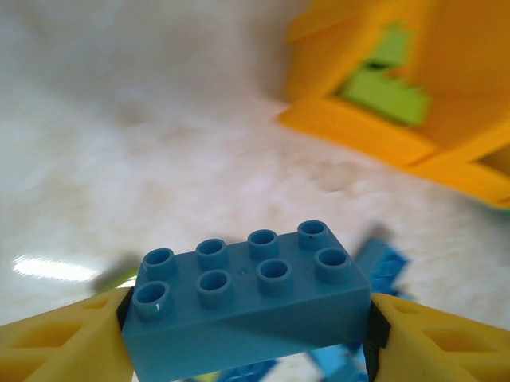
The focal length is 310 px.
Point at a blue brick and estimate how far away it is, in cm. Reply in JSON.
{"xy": [289, 294], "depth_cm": 7.9}
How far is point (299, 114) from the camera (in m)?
0.170
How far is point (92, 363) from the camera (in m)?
0.064
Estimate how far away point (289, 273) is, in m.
0.078
